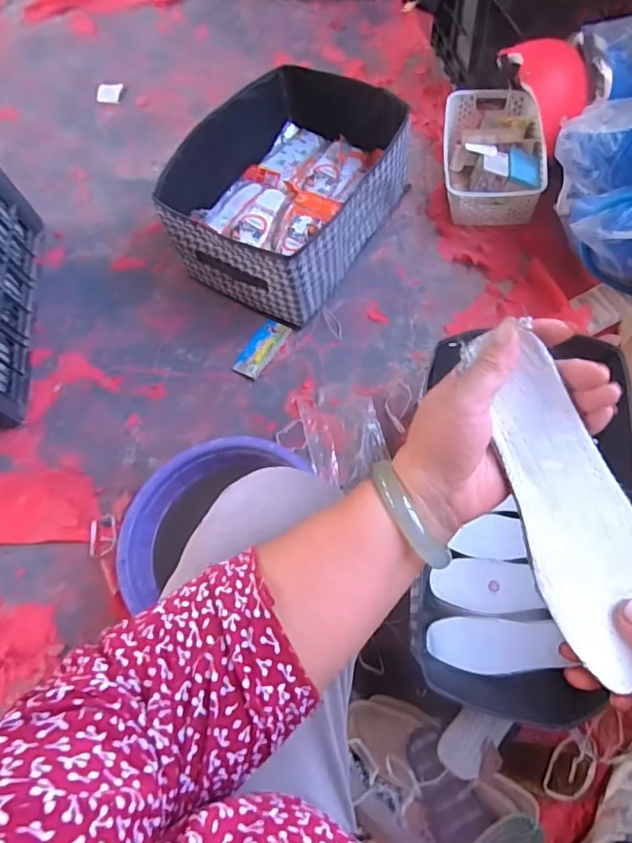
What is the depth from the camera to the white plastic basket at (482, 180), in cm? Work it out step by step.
Edges: (495, 89), (495, 226)
True size across the line of sight ≈ 28.3 cm
Apparent size = 226 - 89 = 137 px
Focal length ≈ 520 px
Depth = focal length × true size / apparent size = 520 × 28.3 / 137 = 107.4 cm
